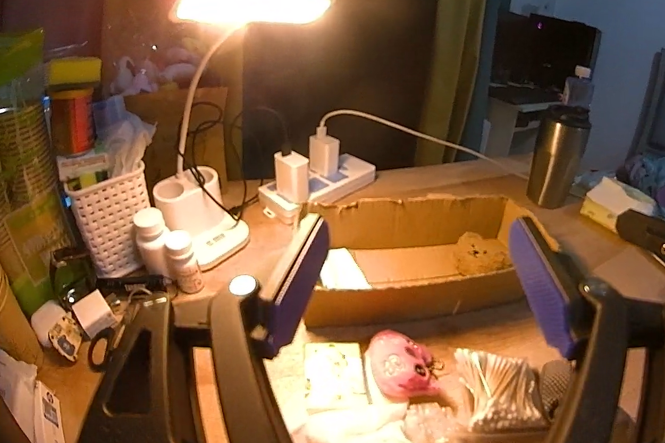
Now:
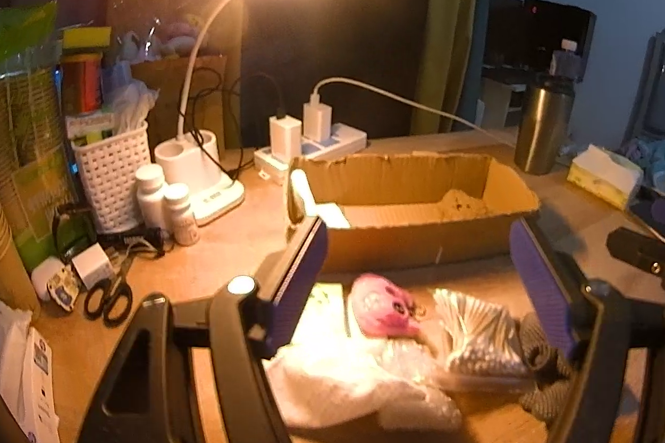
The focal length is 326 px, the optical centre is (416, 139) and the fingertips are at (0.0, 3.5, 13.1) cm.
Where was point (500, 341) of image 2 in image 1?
[521, 398]
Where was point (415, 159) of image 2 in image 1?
[430, 202]
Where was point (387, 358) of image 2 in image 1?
[411, 423]
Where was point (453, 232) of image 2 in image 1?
[472, 286]
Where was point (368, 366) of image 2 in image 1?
[395, 437]
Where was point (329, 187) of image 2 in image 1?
[340, 232]
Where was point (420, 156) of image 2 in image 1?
[435, 199]
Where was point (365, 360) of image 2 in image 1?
[391, 430]
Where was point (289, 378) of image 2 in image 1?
out of view
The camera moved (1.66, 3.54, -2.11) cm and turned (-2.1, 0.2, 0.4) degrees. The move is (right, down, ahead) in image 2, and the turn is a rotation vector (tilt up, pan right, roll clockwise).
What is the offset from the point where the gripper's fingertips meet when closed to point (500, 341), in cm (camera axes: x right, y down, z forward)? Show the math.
In image 1: (521, 398)
Lens distortion: too large to triangulate
Depth by eye ≈ 21.1 cm
Right of the camera ≈ 6.5 cm
Down from the camera ≈ 15.7 cm
Offset = (right, down, depth) - fingertips = (6.5, 15.7, 21.1) - (0.0, 3.5, 13.1) = (6.5, 12.2, 8.0) cm
Would the fingertips close on that exact spot? no
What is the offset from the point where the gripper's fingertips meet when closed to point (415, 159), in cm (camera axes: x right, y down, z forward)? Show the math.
In image 1: (430, 202)
Lens distortion: small
With the camera's turn undone = (430, 202) rotated by (2.1, -0.2, -0.4) degrees = (429, 190)
Shift in y = 190 - 159 = 31 px
Pixels from centre = 190 - 139 = 51 px
Depth = (focal length * move down - pixels from centre * move ahead) / shift = (326 * 3.54 - 51 * (-2.11)) / 31 = (1154.04 - (-107.61)) / 31 = 1261.65 / 31 = 40.7 cm
Right of the camera = (x - centre x) * depth / focal length = (415 - 416) * 40.7 / 326 = -0.1 cm
Down from the camera = (y - centre y) * depth / focal length = (159 - 139) * 40.7 / 326 = 2.5 cm
Offset = (right, down, depth) - fingertips = (-0.1, 2.5, 40.7) - (0.0, 3.5, 13.1) = (-0.1, -1.0, 27.6) cm
Would the fingertips close on that exact spot? no
